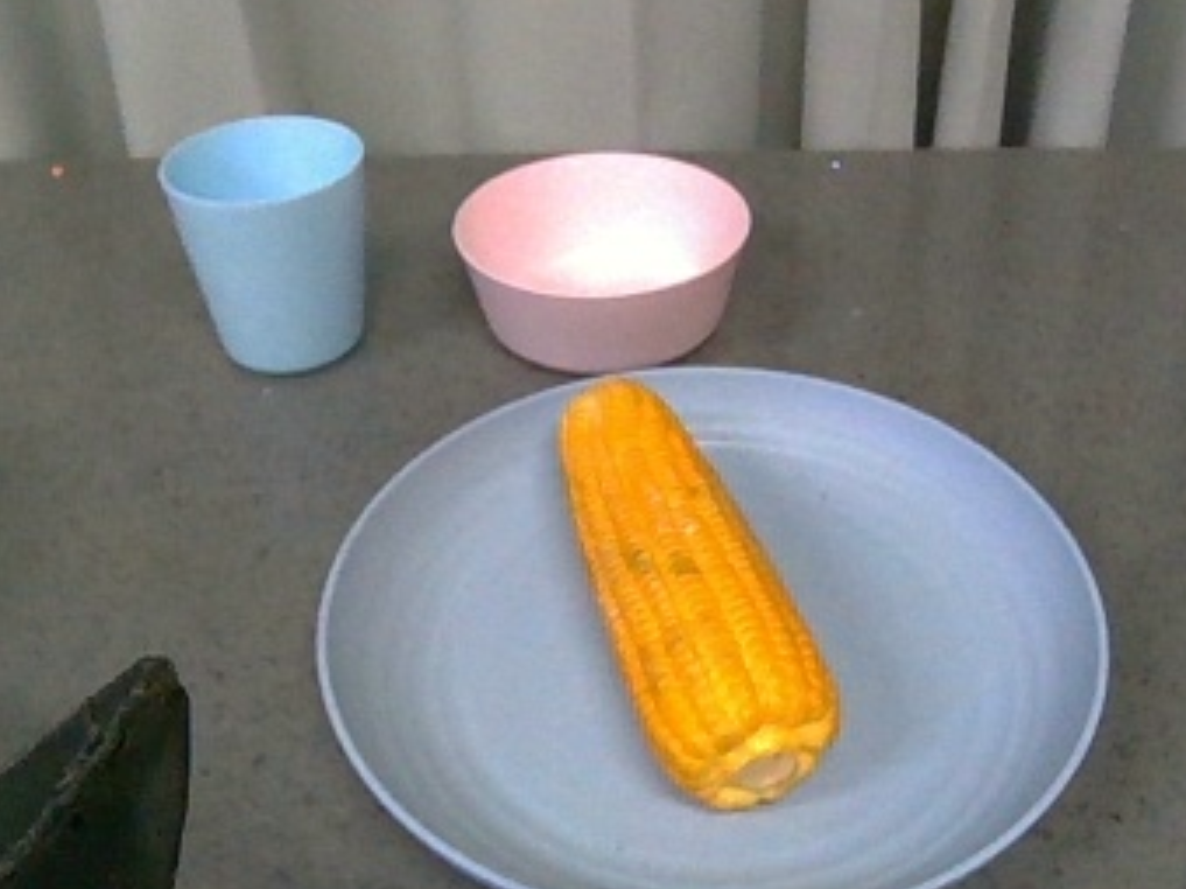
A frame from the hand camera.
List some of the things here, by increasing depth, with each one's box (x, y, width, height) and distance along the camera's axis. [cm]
1. yellow corn cob: [560, 378, 280, 430]; 35.2 cm
2. light blue cup: [161, 116, 206, 258]; 50.0 cm
3. pink bowl: [451, 154, 301, 220]; 61.2 cm

